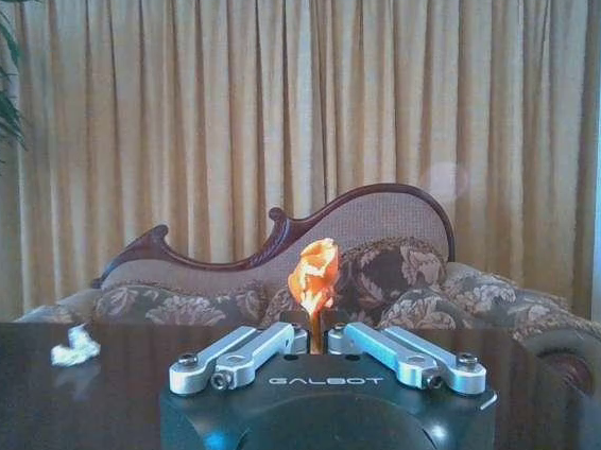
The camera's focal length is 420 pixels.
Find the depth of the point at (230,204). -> 2451 mm
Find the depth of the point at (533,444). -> 416 mm
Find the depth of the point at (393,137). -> 2395 mm
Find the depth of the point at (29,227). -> 2474 mm
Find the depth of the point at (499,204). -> 2427 mm
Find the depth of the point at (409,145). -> 2418 mm
